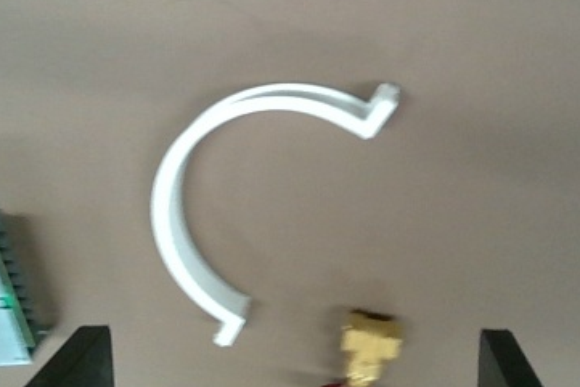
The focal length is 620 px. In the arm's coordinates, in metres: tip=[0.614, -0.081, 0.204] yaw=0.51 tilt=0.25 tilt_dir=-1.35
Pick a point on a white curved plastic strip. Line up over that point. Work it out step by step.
White curved plastic strip: pixel (359, 116)
Going straight down, the gripper lands at: (339, 131)
Gap right in the picture ~ 0.010 m
Gap up in the picture ~ 0.006 m
Picture right, in the arm's axes = (cos(yaw), sin(yaw)) = (cos(0.51), sin(0.51)) = (0.873, 0.488)
Picture up, in the arm's axes = (-sin(yaw), cos(yaw)) = (-0.488, 0.873)
Move = gap right * picture right + gap up * picture up = 0.010 * (0.873, 0.488) + 0.006 * (-0.488, 0.873) = (0.006, 0.010) m
Target = tip + move = (0.614, -0.081) + (0.006, 0.010) = (0.620, -0.071) m
Distance to move = sqrt(0.006**2 + 0.010**2) = 0.012 m
Lined up to begin with (within 0.02 m)? 0.012 < 0.02, so yes
